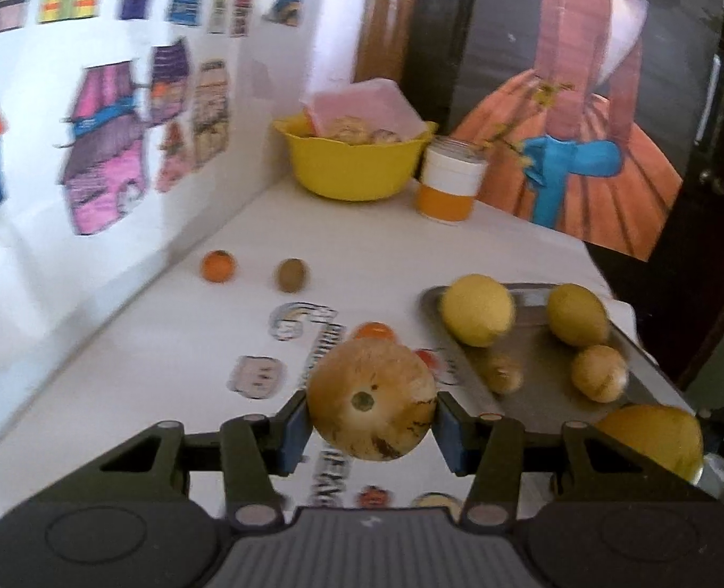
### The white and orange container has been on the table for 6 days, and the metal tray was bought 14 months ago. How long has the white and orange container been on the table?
6 days

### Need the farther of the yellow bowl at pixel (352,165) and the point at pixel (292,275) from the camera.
The yellow bowl

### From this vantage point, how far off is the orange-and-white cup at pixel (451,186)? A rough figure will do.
484 millimeters

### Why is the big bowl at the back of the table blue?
The big bowl at the back is yellow, not blue.

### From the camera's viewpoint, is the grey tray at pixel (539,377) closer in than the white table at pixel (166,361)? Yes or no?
No

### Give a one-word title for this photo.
Grasping

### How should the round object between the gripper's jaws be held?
Gently but firmly, without squeezing hard.

